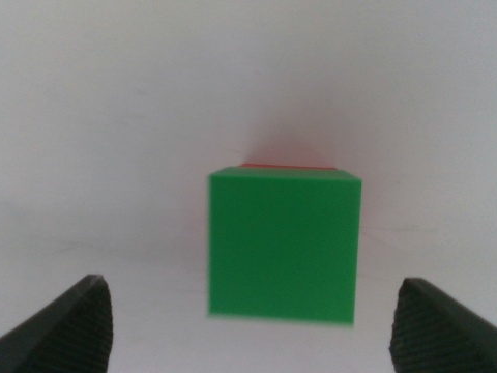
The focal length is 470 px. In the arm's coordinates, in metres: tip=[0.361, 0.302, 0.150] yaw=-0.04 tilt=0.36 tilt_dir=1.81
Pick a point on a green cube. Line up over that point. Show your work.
Green cube: pixel (283, 244)
Spot straight below the gripper: (252, 292)
Offset right in the image ≈ 0.009 m
Offset up in the image ≈ 0.015 m
Image right, in the arm's axes = (cos(yaw), sin(yaw)) = (cos(-0.04), sin(-0.04)) = (0.999, -0.040)
Image up, in the arm's axes = (-sin(yaw), cos(yaw)) = (0.040, 0.999)
Move = offset right × image right + offset up × image up = 0.009 × (0.999, -0.040) + 0.015 × (0.040, 0.999) = (0.010, 0.015) m
New position = tip + move = (0.361, 0.302) + (0.010, 0.015) = (0.371, 0.317) m
Distance to move = √(0.010² + 0.015²) = 0.018 m
Lined up before the move (within 0.02 m)? 0.018 < 0.02, so yes
